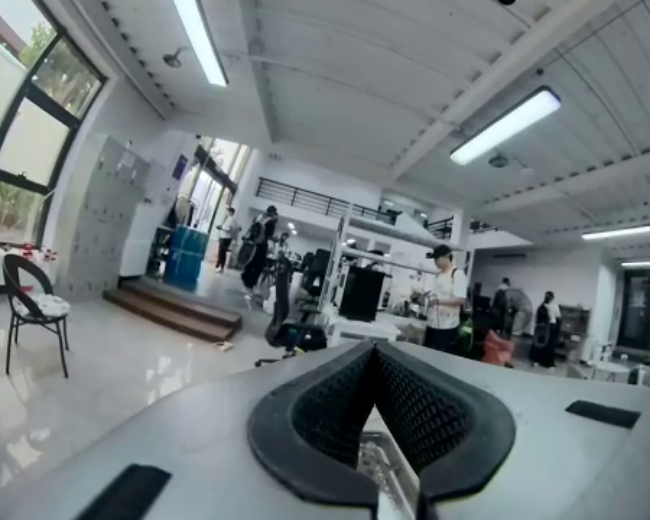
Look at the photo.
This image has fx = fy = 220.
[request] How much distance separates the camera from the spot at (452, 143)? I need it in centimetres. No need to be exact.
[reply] 199 cm.
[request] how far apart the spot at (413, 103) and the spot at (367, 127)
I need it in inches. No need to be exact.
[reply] 28 in.
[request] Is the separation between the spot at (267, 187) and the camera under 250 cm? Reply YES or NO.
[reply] NO.
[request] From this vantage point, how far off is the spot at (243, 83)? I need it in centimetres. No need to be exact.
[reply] 197 cm.
